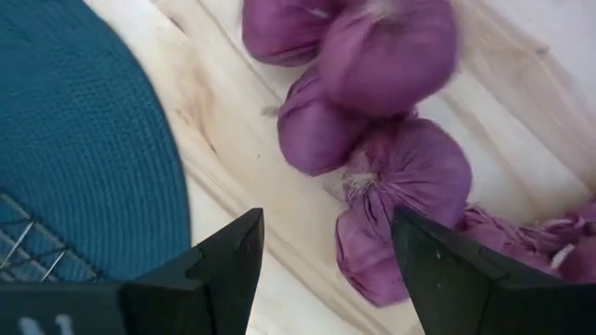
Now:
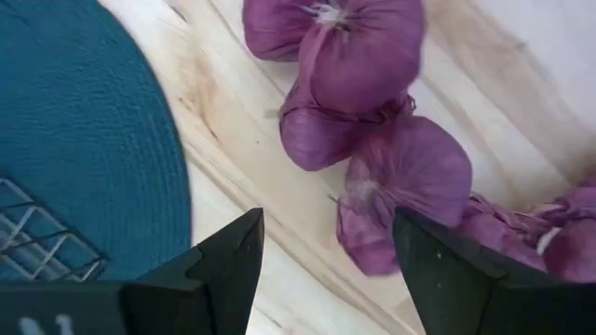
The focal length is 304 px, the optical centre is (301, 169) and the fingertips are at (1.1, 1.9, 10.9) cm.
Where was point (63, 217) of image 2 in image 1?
[60, 233]
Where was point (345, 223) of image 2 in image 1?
[346, 247]
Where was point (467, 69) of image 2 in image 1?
[480, 75]
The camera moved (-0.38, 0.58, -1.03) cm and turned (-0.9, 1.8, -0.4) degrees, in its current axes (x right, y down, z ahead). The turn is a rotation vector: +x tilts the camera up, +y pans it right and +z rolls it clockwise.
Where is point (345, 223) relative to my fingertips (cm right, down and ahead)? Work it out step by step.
Same point in image 1: (346, 247)
Lens distortion: small
With the camera's turn undone = (346, 247) rotated by (0.9, -1.8, 0.4) degrees = (336, 242)
Disparity in y = 242 − 223 = 19 px
Pixels from centre = 242 − 169 = 73 px
Depth = (focal length × move down − pixels from centre × move ahead) ÷ disparity = (304 × 0.58 − 73 × (-1.03)) ÷ 19 = (176.32 − (-75.19)) ÷ 19 = 251.51 ÷ 19 = 13.2 cm
Right of the camera = (x − centre x) × depth ÷ focal length = (345 − 301) × 13.2 ÷ 304 = 1.9 cm
Down from the camera = (y − centre y) × depth ÷ focal length = (223 − 169) × 13.2 ÷ 304 = 2.3 cm
Offset = (right, down, depth) − fingertips = (1.9, 2.3, 13.2) − (1.1, 1.9, 10.9) = (0.8, 0.4, 2.3) cm
Would the fingertips close on that exact spot? no
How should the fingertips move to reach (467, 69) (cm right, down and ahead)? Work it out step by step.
Same point in image 1: (480, 75)
Lens distortion: small
With the camera's turn undone = (480, 75) rotated by (0.9, -1.8, 0.4) degrees = (469, 73)
Disparity in y = 73 − 69 = 4 px, too small to triangulate
Depth ≈ 17.1 cm
Right of the camera = (x − centre x) × depth ÷ focal length = (467 − 301) × 17.1 ÷ 304 = 9.3 cm
Down from the camera = (y − centre y) × depth ÷ focal length = (69 − 169) × 17.1 ÷ 304 = -5.6 cm
Offset = (right, down, depth) − fingertips = (9.3, -5.6, 17.1) − (1.1, 1.9, 10.9) = (8.2, -7.5, 6.2) cm
Would the fingertips close on that exact spot? no
